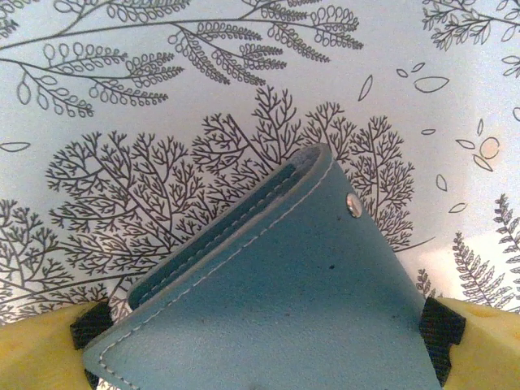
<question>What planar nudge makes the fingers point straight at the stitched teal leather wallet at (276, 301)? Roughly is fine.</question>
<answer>0 centimetres right; 1 centimetre up</answer>
